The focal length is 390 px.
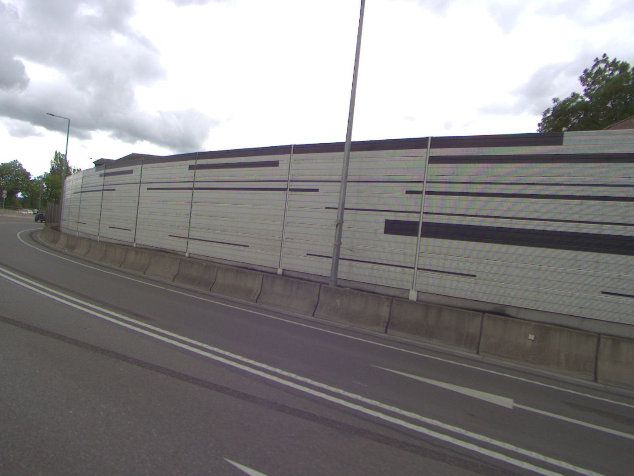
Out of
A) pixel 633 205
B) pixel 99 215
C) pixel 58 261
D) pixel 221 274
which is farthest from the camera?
pixel 99 215

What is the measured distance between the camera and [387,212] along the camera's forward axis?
441 inches

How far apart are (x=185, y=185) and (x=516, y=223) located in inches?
487

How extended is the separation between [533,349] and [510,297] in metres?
1.74

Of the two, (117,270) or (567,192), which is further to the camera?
(117,270)

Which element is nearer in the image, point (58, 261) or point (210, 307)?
point (210, 307)

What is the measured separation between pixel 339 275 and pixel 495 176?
192 inches

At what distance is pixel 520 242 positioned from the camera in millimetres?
9609

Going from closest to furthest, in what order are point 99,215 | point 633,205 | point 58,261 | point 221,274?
point 633,205
point 221,274
point 58,261
point 99,215

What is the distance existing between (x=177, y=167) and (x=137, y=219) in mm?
3896

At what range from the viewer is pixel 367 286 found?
1140 centimetres

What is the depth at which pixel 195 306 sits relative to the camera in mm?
9267

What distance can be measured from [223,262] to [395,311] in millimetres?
7499

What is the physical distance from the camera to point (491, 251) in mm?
9874

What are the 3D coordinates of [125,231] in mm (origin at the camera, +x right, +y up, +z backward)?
(-9829, 346, -19497)

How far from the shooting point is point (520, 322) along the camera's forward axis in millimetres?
8309

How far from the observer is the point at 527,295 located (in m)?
9.50

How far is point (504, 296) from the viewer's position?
9715 millimetres

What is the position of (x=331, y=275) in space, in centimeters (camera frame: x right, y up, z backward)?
(40, -101, -1093)

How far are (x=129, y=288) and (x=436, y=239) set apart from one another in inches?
336

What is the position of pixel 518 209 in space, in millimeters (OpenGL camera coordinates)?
(4821, 642, -9666)

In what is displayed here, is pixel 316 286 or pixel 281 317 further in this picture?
pixel 316 286

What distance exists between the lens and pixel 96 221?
22.6 m
